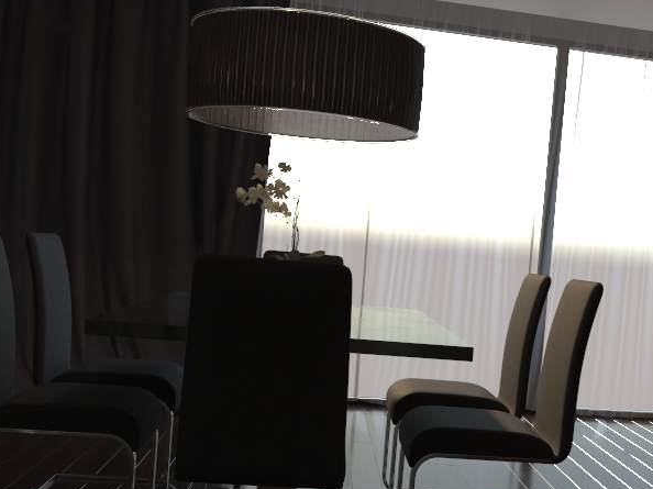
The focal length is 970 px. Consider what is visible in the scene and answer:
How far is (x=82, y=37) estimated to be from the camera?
5.74 m

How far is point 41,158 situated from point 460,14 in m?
2.70

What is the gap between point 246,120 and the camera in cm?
347

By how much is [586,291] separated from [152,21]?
3752 millimetres

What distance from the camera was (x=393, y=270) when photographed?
6.18 m

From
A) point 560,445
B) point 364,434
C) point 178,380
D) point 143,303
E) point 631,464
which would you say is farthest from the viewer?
point 364,434

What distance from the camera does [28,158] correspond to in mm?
5705

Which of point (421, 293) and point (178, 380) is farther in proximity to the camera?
point (421, 293)

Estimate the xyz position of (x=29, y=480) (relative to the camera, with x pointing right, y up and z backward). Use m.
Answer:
(-1.15, -0.92, -3.89)

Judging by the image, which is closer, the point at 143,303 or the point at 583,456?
the point at 143,303

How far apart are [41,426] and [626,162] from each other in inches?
181

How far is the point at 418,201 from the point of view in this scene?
6.24 m

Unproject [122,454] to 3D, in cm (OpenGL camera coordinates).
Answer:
(-90, -94, -443)

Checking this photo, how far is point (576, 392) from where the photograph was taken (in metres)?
2.89

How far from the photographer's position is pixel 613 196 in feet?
20.9

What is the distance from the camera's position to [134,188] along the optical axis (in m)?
5.87

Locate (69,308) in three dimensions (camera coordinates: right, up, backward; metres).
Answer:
(-0.99, -0.25, -3.93)

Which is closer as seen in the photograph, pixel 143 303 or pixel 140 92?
pixel 143 303

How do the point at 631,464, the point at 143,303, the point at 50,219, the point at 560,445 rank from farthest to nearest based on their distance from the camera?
the point at 50,219 → the point at 631,464 → the point at 143,303 → the point at 560,445

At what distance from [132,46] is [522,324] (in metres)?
3.18

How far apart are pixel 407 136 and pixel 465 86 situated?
2923 millimetres

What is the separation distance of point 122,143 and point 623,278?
10.8 feet

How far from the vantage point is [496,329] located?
6.24m
